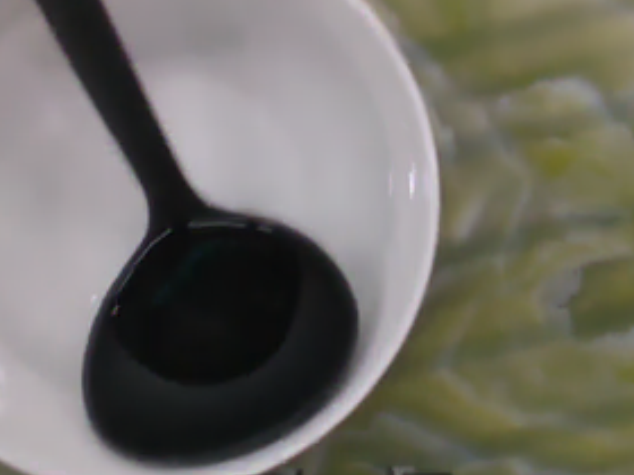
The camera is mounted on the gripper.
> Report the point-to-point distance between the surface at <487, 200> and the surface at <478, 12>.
0.074 metres
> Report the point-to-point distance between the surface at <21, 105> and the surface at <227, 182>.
0.079 metres
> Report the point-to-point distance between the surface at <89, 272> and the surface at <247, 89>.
0.091 metres
